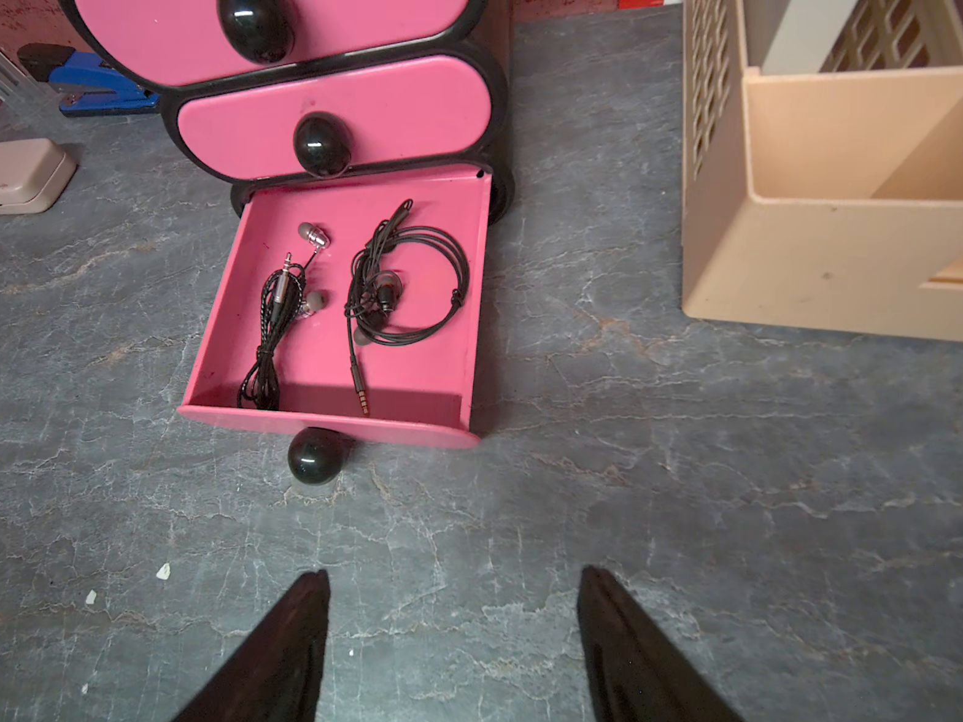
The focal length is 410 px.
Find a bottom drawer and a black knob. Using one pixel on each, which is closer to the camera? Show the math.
Bottom drawer: at (420, 376), depth ≈ 25.4 cm
Black knob: at (256, 26), depth ≈ 16.6 cm
Comparison: 16.6 < 25.4
Answer: black knob
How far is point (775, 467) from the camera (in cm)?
20.4
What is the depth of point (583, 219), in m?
0.28
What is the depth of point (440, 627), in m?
0.21
